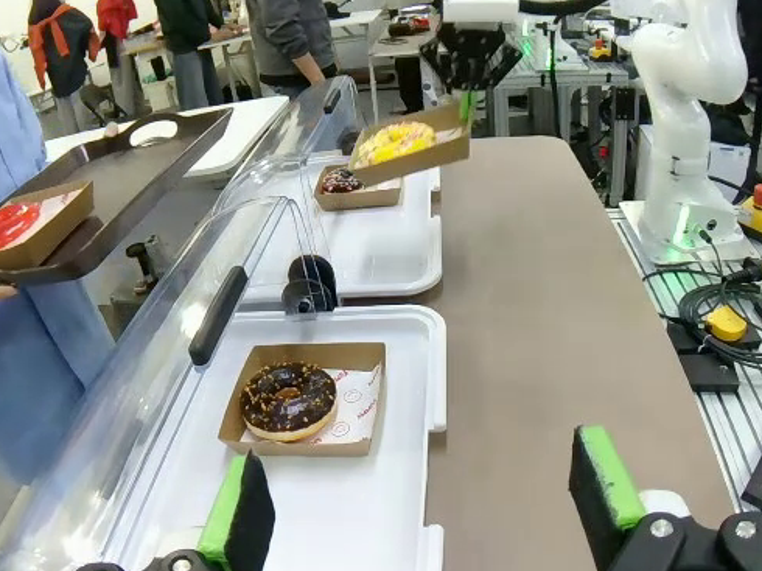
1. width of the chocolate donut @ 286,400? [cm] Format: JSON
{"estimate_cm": 9.0}
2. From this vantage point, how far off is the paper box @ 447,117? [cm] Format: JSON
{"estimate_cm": 64.8}
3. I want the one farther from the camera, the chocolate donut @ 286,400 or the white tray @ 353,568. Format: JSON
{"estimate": "chocolate donut"}
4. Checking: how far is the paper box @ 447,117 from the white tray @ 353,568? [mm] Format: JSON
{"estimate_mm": 499}
